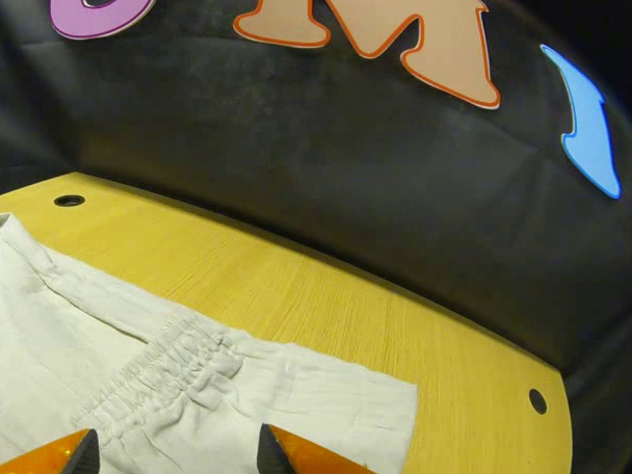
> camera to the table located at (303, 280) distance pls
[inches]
17
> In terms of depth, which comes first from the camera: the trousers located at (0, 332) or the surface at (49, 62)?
trousers located at (0, 332)
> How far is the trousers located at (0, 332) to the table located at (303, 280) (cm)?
36
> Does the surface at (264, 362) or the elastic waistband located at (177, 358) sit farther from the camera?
surface at (264, 362)
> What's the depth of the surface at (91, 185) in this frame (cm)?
58
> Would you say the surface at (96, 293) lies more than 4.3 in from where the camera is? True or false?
true
